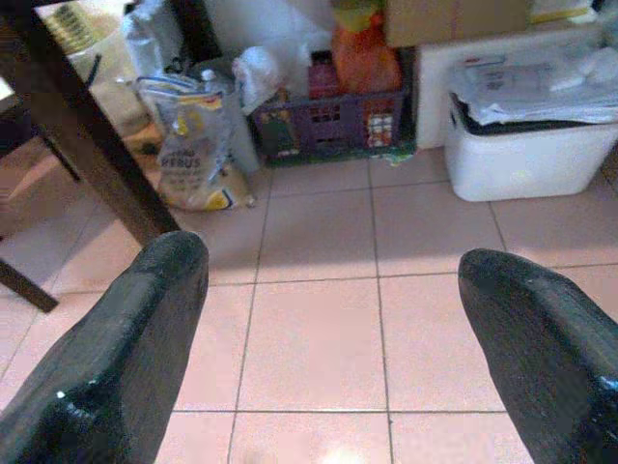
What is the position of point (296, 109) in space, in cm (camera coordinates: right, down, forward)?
(-4.2, -31.6, 103.3)

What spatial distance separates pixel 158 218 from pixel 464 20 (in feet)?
2.57

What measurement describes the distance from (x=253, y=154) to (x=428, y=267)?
22.76 inches

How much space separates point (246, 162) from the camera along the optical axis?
44.38 inches

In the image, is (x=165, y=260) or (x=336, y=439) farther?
(x=336, y=439)

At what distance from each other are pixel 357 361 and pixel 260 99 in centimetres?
67.8

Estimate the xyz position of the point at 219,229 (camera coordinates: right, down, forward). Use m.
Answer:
(-0.248, -0.001, 1.044)

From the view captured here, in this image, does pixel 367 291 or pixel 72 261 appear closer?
pixel 367 291

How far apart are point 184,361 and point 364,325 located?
0.75m

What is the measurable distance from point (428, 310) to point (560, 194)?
44.2 cm

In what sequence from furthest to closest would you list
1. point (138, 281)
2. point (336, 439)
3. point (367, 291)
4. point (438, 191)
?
1. point (438, 191)
2. point (367, 291)
3. point (336, 439)
4. point (138, 281)

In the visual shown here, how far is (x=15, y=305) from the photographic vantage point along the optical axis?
0.99m

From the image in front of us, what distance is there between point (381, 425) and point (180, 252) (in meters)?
0.70

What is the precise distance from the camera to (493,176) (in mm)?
875

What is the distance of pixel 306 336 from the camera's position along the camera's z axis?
814 millimetres

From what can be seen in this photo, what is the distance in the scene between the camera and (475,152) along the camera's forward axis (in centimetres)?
82.8

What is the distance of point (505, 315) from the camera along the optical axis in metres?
0.08

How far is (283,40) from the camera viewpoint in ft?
3.71

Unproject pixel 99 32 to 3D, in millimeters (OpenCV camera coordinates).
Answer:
(-562, -521, 1030)

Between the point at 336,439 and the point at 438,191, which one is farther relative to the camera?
the point at 438,191

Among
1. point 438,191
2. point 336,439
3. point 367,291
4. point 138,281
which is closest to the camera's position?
point 138,281

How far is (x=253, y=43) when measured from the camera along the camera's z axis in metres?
1.17

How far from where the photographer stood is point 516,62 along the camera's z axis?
841 mm
